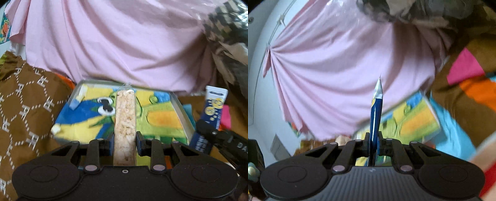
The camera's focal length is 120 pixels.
> Distance of the tray seen at x=415, y=117 from the lens in metres?
0.34 m
> Which lies at the greater depth: the spot at pixel x=435, y=71 or the spot at pixel x=394, y=68?
the spot at pixel x=394, y=68
> Find the depth of the spot at pixel x=275, y=125. I need it in metres.
0.95 m
> For my depth test, please say which of the spot at pixel x=405, y=75 and the spot at pixel x=421, y=178 is the farther object.
the spot at pixel x=405, y=75
> Which object has the greater depth, the spot at pixel x=386, y=71 or the spot at pixel x=353, y=171?
the spot at pixel x=386, y=71
> How much distance lies between the tray seen at x=415, y=117 and the spot at pixel x=386, y=71, point to point in metres?
0.20 m
